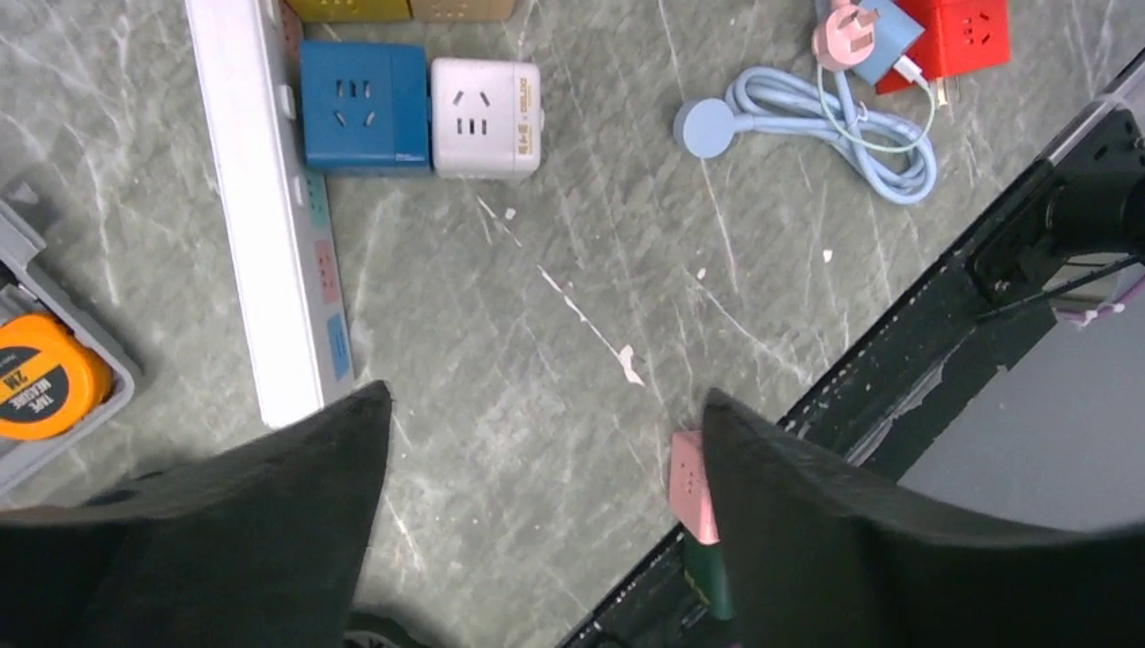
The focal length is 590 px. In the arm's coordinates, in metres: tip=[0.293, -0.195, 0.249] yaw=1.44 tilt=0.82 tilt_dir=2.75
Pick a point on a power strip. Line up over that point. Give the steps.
Power strip: at (272, 192)
Where the gripper would land: (464, 318)
Gap right in the picture ≈ -0.093 m
Gap up in the picture ≈ 0.066 m
Picture right, in the arm's axes = (cos(yaw), sin(yaw)) = (cos(1.44), sin(1.44)) = (0.130, 0.991)
Picture up, in the arm's axes = (-sin(yaw), cos(yaw)) = (-0.991, 0.130)
Move = gap right * picture right + gap up * picture up = -0.093 * (0.130, 0.991) + 0.066 * (-0.991, 0.130) = (-0.077, -0.084) m
New position = tip + move = (0.293, -0.195) + (-0.077, -0.084) = (0.216, -0.279) m
Distance to move = sqrt((-0.077)^2 + (-0.084)^2) = 0.114 m
Lined up to begin with (within 0.02 m)? 0.114 >= 0.02, so no
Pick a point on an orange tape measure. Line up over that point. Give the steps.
Orange tape measure: at (53, 371)
Where the gripper would land: (464, 318)
Gap right in the picture ≈ -0.213 m
Gap up in the picture ≈ -0.022 m
Picture right, in the arm's axes = (cos(yaw), sin(yaw)) = (cos(1.44), sin(1.44)) = (0.130, 0.991)
Picture up, in the arm's axes = (-sin(yaw), cos(yaw)) = (-0.991, 0.130)
Move = gap right * picture right + gap up * picture up = -0.213 * (0.130, 0.991) + (-0.022) * (-0.991, 0.130) = (-0.006, -0.214) m
New position = tip + move = (0.293, -0.195) + (-0.006, -0.214) = (0.287, -0.409) m
Distance to move = sqrt((-0.006)^2 + (-0.214)^2) = 0.214 m
Lined up to begin with (within 0.02 m)? 0.214 >= 0.02, so no
